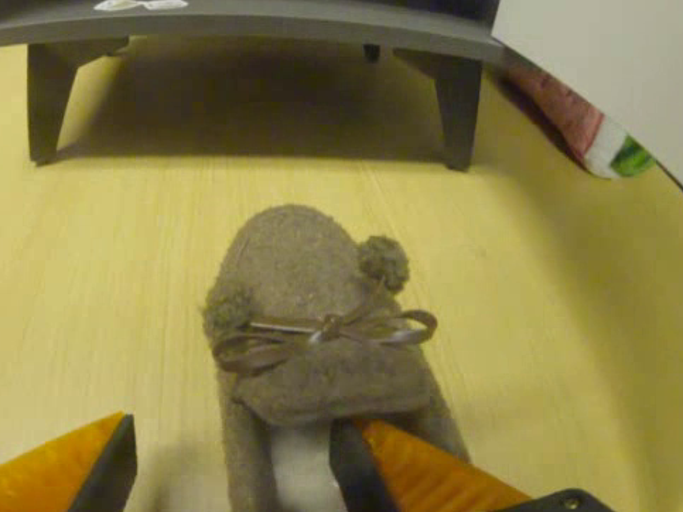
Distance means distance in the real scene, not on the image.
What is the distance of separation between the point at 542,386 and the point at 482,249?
0.120m

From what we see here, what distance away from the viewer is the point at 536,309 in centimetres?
29.7

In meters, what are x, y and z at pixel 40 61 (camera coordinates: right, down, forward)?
(-0.200, -0.157, 0.243)

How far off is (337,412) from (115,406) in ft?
0.371

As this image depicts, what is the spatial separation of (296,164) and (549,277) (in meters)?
0.219

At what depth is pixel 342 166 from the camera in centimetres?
37.0

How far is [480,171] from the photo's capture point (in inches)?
15.67

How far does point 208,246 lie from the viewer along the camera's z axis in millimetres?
277

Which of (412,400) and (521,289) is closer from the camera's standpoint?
(412,400)

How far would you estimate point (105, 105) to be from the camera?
0.378 metres

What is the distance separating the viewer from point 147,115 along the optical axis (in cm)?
37.6

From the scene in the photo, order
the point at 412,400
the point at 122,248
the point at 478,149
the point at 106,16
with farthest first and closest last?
the point at 478,149 > the point at 122,248 > the point at 106,16 > the point at 412,400

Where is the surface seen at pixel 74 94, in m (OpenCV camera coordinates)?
(-0.262, -0.191, 0.385)

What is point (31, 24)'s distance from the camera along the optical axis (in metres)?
0.192

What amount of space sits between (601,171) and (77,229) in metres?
0.490

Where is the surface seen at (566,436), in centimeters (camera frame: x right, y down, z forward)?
(13.9, 11.9, 23.2)

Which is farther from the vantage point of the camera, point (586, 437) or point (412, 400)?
point (586, 437)

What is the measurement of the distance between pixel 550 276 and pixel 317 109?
0.275 m

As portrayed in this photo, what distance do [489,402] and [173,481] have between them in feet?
0.558

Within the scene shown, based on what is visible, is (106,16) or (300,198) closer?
(106,16)

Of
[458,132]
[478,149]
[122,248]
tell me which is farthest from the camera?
[478,149]

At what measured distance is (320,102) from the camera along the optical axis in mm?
444

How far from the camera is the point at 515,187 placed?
1.288 feet
